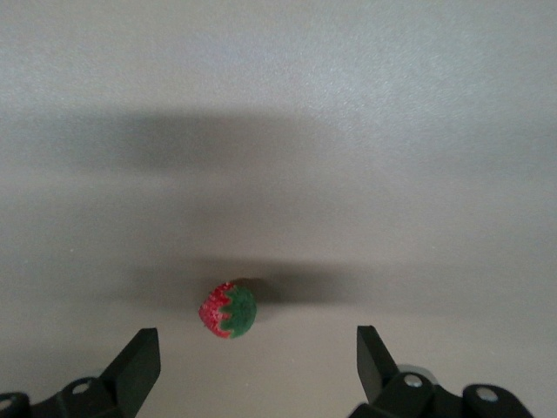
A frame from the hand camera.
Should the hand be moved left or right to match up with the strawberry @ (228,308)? Left
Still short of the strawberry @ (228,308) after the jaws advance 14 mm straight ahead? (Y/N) Y
